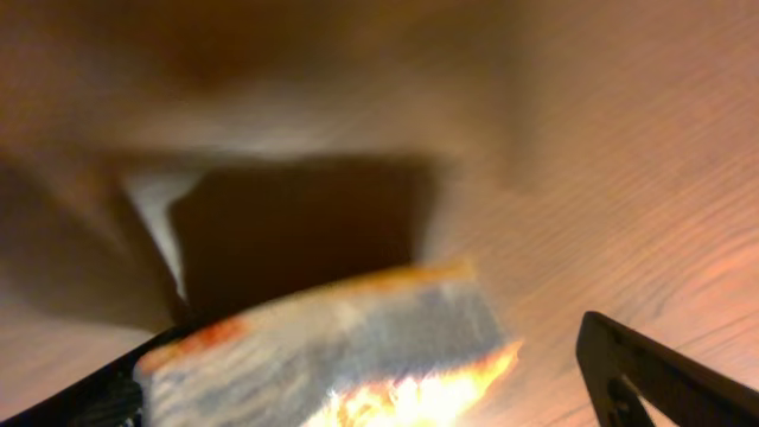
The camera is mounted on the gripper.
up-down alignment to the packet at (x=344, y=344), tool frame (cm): 0.2 up
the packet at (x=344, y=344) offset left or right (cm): 0.8 to the left
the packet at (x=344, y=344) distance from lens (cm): 9.5
